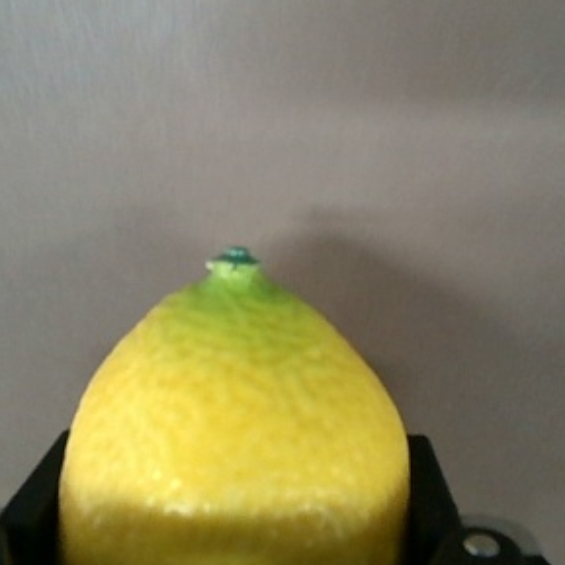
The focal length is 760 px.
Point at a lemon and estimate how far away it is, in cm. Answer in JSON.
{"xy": [235, 474], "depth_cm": 10.5}
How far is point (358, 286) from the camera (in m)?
0.170
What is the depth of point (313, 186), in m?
0.166
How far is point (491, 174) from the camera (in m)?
0.161
